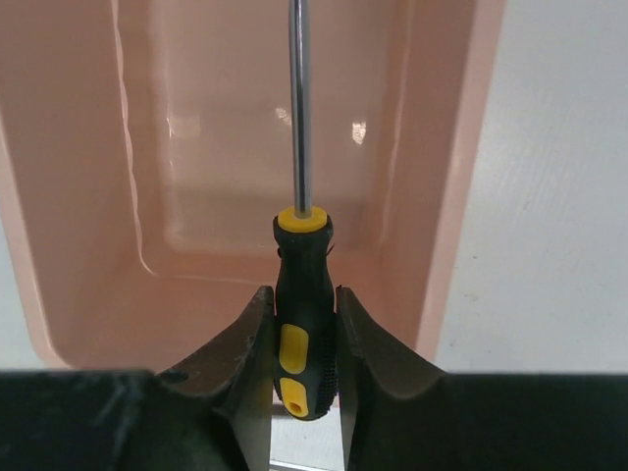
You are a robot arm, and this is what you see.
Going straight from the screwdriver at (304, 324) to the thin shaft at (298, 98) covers 6.8 centimeters.
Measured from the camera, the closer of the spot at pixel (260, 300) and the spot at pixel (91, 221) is the spot at pixel (260, 300).
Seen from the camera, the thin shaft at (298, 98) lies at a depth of 11.8 centimeters.
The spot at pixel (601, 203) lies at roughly 33.2 centimeters from the camera.
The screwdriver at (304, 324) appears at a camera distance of 13.3 centimeters.
